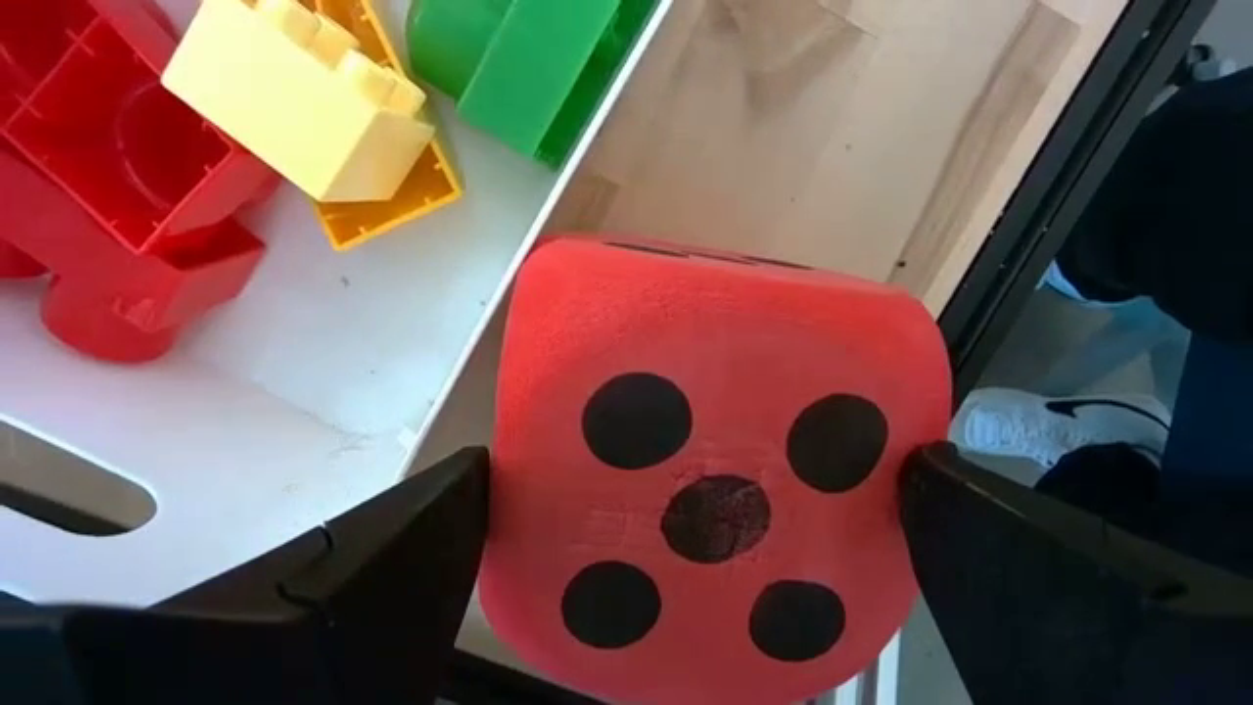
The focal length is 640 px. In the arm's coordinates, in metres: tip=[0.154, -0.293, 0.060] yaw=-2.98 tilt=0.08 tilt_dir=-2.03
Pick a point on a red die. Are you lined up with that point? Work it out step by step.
Red die: at (709, 470)
Going straight down, the gripper lands at: (690, 468)
Offset right in the image: about 0.003 m
Offset up in the image: about 0.004 m
Image right, in the arm's axes = (cos(yaw), sin(yaw)) = (cos(-2.98), sin(-2.98)) = (-0.987, -0.161)
Image up, in the arm's axes = (-sin(yaw), cos(yaw)) = (0.161, -0.987)
Move = offset right * image right + offset up * image up = 0.003 * (-0.987, -0.161) + 0.004 * (0.161, -0.987) = (-0.002, -0.004) m
Target = tip + move = (0.154, -0.293) + (-0.002, -0.004) = (0.152, -0.297) m
Length of the move = sqrt((-0.002)^2 + (-0.004)^2) = 0.004 m
Lined up (within 0.02 m)? 0.004 < 0.02, so yes
